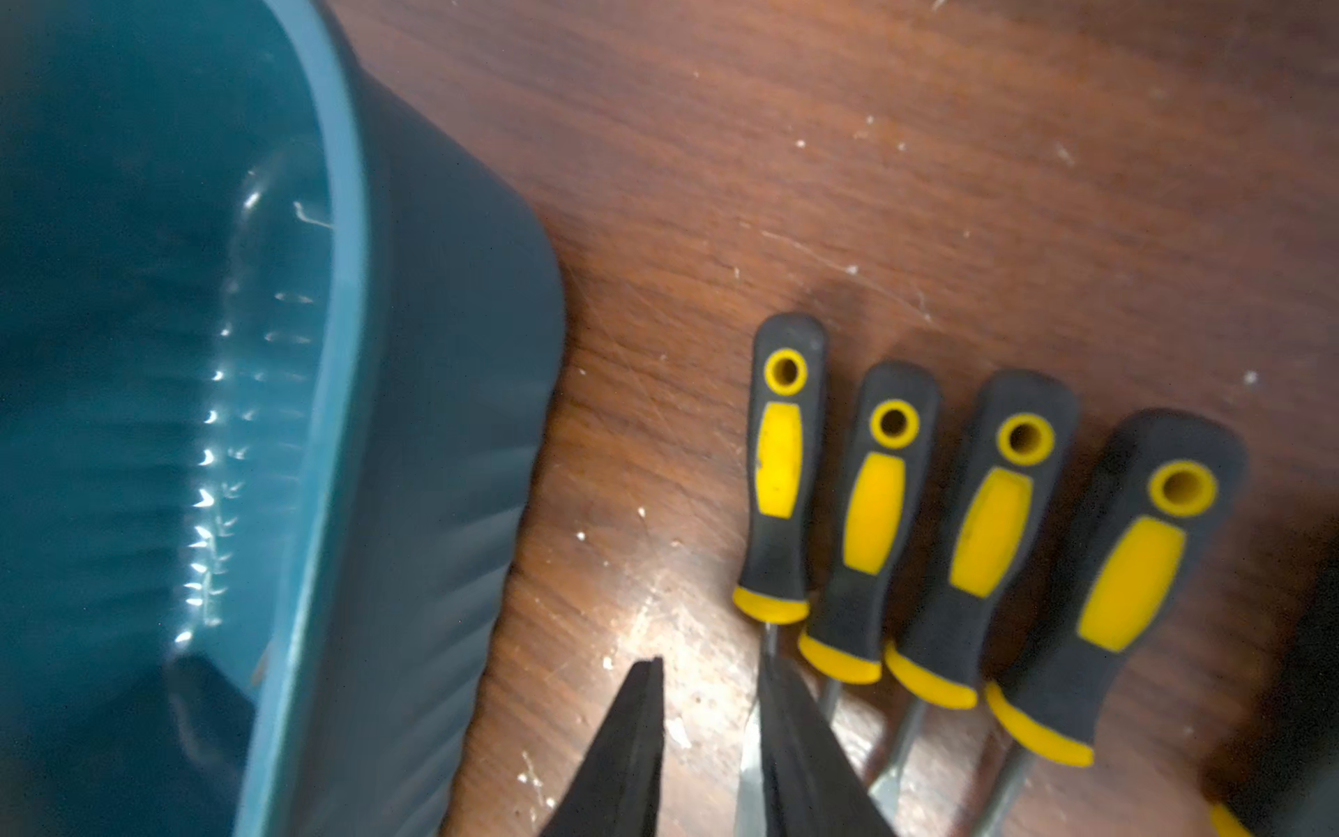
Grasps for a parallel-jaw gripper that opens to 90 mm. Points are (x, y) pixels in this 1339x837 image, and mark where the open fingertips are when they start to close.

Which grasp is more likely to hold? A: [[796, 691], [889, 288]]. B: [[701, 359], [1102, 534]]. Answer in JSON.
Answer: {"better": "A", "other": "blocked"}

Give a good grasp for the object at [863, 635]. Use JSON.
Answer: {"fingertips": [[855, 707], [891, 317]]}

